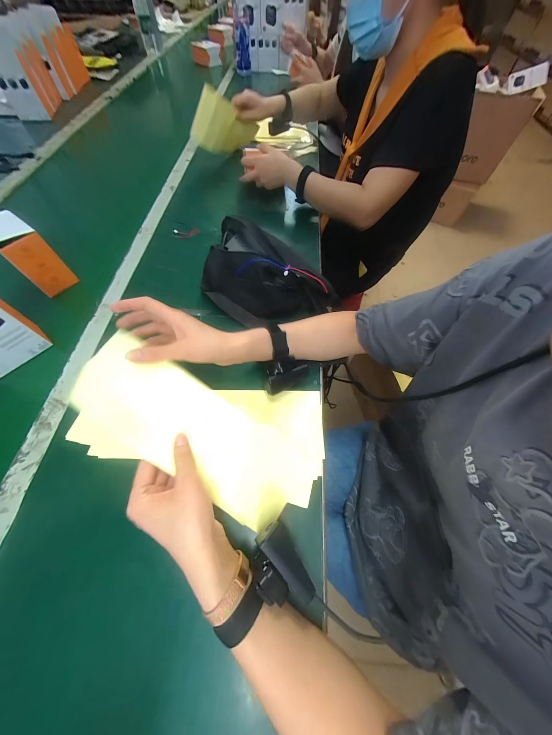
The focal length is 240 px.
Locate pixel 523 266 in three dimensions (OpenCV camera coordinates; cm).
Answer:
(20.5, -8.4, 20.3)

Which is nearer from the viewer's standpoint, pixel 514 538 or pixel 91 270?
pixel 514 538

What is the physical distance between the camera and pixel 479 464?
0.693ft

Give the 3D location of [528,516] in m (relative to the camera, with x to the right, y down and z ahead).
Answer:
(0.175, 0.103, 0.170)

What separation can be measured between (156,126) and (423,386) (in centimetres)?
170.4

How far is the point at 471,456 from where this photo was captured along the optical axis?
0.222 metres

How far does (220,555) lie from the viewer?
0.768 feet

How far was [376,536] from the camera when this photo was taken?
0.382 m

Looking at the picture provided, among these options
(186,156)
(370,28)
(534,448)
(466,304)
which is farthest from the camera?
(186,156)

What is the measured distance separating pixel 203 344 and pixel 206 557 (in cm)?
22.7

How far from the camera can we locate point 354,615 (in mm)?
458

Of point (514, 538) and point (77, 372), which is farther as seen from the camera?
point (77, 372)

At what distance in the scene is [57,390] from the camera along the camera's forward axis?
0.399 m

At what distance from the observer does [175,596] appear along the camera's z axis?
0.967 ft

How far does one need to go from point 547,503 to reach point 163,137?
186.2 cm

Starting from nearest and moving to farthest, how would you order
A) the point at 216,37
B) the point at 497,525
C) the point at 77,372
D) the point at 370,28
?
the point at 497,525 → the point at 77,372 → the point at 370,28 → the point at 216,37

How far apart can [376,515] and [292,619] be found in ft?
0.704

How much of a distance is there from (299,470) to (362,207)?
1.843ft

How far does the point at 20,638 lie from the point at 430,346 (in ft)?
1.856

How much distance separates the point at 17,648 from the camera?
26.0 centimetres

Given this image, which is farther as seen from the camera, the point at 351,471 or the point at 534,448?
the point at 351,471

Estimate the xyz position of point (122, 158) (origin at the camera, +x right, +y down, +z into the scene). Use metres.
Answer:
(-0.774, -1.051, 1.233)

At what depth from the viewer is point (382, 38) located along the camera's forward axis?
0.464 metres
